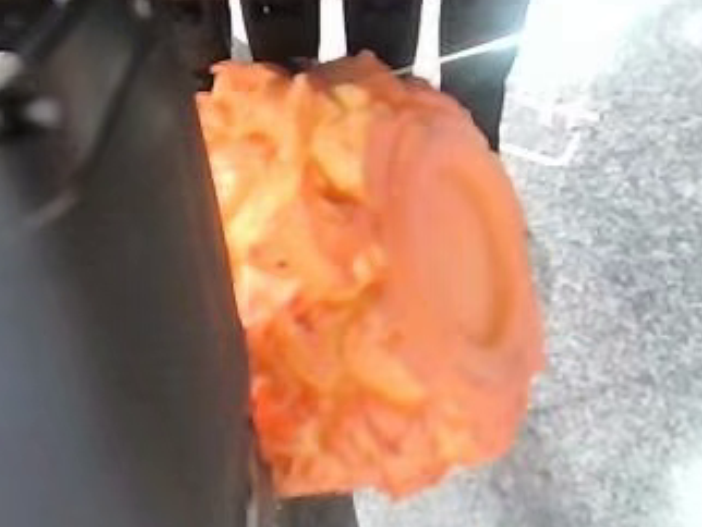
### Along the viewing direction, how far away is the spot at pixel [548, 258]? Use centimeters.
Around 49.4 centimeters.

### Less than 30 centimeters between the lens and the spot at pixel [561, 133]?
no

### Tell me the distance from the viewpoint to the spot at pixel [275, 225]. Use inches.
3.9 inches, roughly.

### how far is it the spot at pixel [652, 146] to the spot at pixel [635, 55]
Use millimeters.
Somewhere around 76 millimeters.

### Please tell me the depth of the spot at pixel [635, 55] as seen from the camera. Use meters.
The depth is 0.491 meters.

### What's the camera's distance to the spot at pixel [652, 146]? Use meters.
0.472 meters from the camera.

